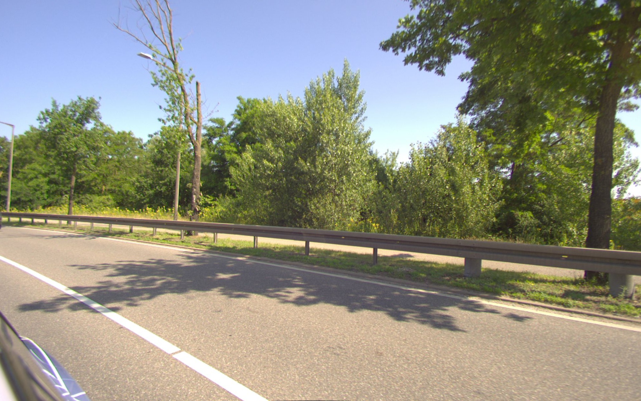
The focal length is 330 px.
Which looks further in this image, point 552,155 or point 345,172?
point 345,172

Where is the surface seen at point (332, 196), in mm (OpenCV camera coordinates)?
(850, -152, 17126)

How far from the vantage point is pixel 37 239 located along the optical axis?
45.7 ft

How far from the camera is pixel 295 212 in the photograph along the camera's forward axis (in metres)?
16.6

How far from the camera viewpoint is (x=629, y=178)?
10335 mm

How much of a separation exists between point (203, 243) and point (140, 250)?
1.85 metres

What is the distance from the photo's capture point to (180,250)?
10191 millimetres

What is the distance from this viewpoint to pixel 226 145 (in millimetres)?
27507

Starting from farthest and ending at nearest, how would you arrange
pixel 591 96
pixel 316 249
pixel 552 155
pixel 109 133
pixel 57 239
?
pixel 109 133 → pixel 57 239 → pixel 552 155 → pixel 316 249 → pixel 591 96

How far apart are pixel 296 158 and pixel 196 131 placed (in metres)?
5.20

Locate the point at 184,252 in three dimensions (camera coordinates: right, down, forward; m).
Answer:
(-3.81, 1.50, 9.69)

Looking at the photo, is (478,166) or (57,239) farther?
(57,239)

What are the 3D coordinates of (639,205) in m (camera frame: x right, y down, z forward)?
(9.97, 0.19, 10.26)

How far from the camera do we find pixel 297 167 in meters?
15.6

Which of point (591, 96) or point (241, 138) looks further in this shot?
point (241, 138)

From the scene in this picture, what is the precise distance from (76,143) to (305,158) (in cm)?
1365

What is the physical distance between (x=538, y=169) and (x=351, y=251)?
26.4ft

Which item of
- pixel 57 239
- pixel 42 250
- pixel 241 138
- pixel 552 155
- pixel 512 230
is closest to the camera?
pixel 42 250

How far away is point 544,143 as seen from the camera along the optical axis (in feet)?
49.5

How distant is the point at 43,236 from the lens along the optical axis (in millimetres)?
15263

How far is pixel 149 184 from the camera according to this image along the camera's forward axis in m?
35.0

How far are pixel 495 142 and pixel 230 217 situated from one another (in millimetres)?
14431

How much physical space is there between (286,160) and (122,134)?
3831cm
